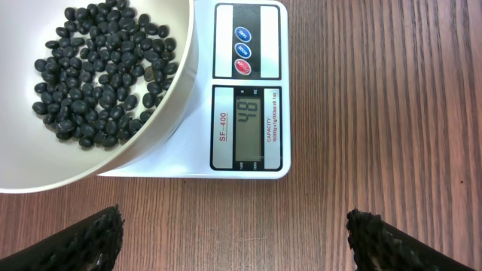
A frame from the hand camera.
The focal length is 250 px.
Q1. How far are the pincers' tips from the display at column 248, row 104?
[A] 0.064 meters
[B] 0.117 meters
A1. [B]

Q2. left shift needed to align gripper with the bowl at column 44, row 162?
[A] No
[B] Yes
A2. [B]

Q3. How far forward is the small white rectangular digital scale at column 228, row 143, measured from the fingertips along where the gripper points?
[A] 0.099 meters
[B] 0.060 meters
A3. [A]

Q4. In the direction the fingers point, how far is the bowl at column 44, row 162 ahead of the jaws?
[A] 0.064 meters
[B] 0.181 meters
[C] 0.108 meters
[D] 0.038 meters
A4. [A]

Q5. Relative to my fingertips, how far to the side is the small white rectangular digital scale at column 228, row 143 (m)?
A5. Left 0.010 meters.

